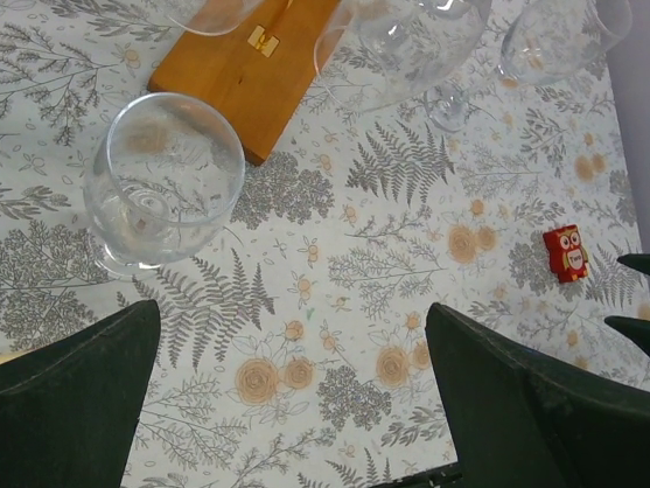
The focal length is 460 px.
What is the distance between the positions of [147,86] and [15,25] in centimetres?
10.8

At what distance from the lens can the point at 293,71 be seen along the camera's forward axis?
1.475ft

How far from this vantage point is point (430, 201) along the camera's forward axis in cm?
53.1

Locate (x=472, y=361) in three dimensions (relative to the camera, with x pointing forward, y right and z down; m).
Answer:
(0.113, 0.036, 0.029)

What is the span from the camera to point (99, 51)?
0.383 m

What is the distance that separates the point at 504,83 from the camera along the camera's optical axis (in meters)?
0.634

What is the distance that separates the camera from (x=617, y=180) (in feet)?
2.378

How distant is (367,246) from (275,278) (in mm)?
108

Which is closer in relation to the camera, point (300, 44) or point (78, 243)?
point (78, 243)

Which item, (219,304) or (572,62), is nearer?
(219,304)

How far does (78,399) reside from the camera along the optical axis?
3.59 inches

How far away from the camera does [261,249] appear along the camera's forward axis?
0.422m

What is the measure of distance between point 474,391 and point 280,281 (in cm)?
32.3

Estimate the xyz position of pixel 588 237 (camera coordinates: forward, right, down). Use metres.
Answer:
(0.663, 0.371, -0.009)

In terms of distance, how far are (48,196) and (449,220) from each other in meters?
0.411

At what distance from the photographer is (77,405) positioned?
3.57 inches

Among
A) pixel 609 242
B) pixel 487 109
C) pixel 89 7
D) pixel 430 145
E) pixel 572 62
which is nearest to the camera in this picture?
pixel 89 7

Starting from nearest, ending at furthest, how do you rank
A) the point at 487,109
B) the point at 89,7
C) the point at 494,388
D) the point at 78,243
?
the point at 494,388, the point at 78,243, the point at 89,7, the point at 487,109

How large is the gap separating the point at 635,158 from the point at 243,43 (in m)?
0.668

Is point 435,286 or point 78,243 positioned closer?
point 78,243

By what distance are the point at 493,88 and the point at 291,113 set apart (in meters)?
0.322

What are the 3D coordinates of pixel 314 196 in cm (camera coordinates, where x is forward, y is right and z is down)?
(45.9, -1.1, -4.7)

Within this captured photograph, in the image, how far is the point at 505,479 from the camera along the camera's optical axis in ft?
0.311
